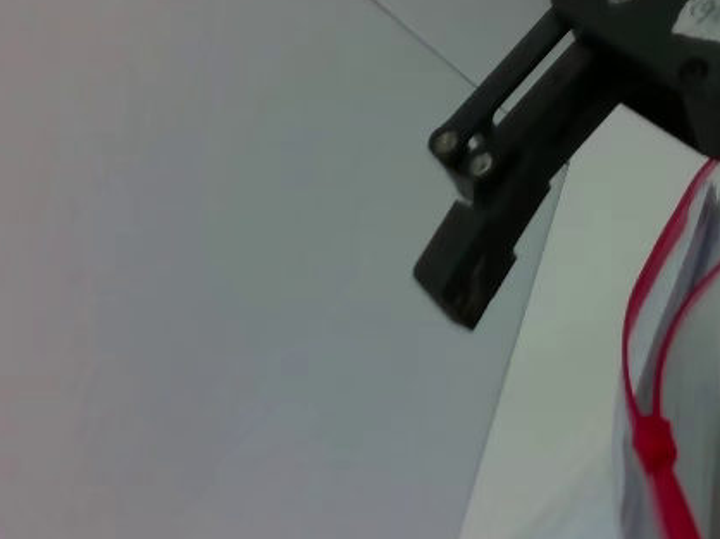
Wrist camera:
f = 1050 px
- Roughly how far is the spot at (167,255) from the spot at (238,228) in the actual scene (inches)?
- 1.9 inches
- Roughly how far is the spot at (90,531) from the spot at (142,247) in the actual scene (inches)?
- 5.4 inches
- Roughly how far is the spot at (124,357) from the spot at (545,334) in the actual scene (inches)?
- 10.3 inches
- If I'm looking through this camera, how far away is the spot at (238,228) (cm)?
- 55.5 centimeters
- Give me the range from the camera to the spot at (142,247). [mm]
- 515 millimeters
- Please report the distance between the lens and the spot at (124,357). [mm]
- 489 millimeters
